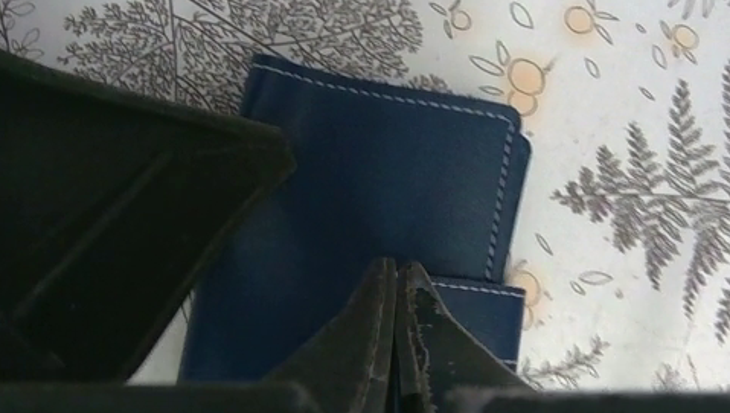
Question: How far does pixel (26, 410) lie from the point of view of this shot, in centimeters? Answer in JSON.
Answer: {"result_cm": 3.5}

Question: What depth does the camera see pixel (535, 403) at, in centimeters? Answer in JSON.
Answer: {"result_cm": 3.3}

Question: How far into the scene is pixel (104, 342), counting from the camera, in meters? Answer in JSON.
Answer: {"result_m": 0.123}

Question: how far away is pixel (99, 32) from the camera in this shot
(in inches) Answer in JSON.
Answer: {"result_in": 6.9}

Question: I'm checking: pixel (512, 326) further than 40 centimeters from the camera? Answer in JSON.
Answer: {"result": false}

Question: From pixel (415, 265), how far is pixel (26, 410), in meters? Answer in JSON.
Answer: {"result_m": 0.110}

